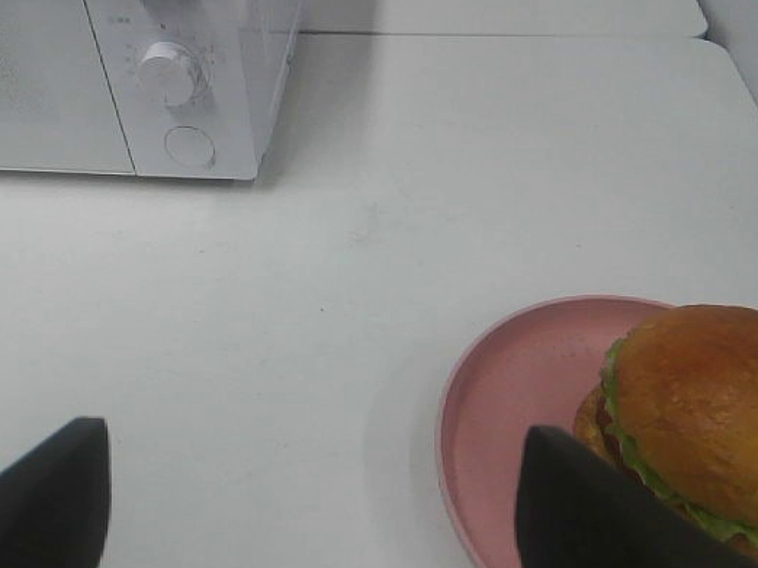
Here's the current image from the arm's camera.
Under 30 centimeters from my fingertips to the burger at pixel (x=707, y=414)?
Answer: yes
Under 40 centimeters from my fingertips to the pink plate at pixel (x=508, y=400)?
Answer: yes
